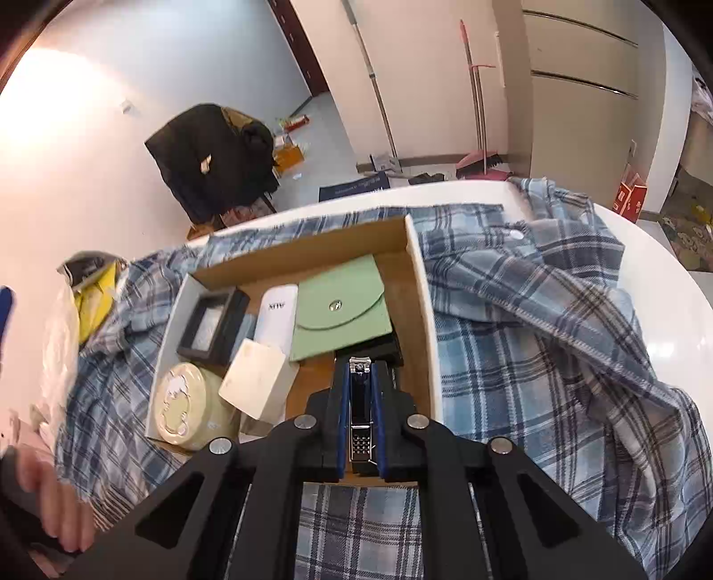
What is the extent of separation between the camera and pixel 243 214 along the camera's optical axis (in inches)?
69.34

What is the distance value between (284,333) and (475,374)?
0.146 m

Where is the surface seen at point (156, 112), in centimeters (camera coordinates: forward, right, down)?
(124.6, -146.1, -136.3)

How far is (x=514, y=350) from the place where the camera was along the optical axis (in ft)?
0.541

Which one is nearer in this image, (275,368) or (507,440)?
(507,440)

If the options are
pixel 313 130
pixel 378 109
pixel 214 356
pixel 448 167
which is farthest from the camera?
pixel 313 130

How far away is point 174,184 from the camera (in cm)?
114.1

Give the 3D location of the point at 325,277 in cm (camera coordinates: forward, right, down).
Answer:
(22.3, -2.4, -1.7)

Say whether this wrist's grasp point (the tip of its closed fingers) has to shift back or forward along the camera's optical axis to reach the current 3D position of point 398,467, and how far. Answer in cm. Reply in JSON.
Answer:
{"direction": "back", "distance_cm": 6.5}

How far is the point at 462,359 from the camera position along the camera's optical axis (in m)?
0.176

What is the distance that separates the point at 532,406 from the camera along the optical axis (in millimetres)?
141

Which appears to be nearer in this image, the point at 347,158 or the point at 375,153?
the point at 375,153

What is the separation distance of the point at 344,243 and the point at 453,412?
0.156 metres

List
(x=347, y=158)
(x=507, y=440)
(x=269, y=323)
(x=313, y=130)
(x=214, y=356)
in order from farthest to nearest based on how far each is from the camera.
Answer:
(x=313, y=130) → (x=347, y=158) → (x=269, y=323) → (x=214, y=356) → (x=507, y=440)

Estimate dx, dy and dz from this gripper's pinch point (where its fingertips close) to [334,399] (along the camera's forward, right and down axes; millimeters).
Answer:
(-39, -8, -2)

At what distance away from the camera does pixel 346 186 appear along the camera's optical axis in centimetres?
158.3

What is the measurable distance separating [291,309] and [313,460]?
16.6cm

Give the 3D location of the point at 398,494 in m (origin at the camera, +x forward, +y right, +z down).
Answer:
(0.140, 0.027, 0.124)

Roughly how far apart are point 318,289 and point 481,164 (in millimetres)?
1362

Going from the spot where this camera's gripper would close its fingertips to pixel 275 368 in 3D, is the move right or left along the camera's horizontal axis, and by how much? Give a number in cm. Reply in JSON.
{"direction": "left", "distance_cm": 5.3}

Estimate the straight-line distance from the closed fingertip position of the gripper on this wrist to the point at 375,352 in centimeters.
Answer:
3.8

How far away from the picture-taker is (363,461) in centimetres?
9.3

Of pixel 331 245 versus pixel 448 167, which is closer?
pixel 331 245

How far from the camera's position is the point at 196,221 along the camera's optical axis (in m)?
1.403

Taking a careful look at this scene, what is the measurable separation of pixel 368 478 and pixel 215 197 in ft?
5.014

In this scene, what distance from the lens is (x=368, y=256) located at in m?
0.226

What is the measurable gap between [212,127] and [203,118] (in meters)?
0.076
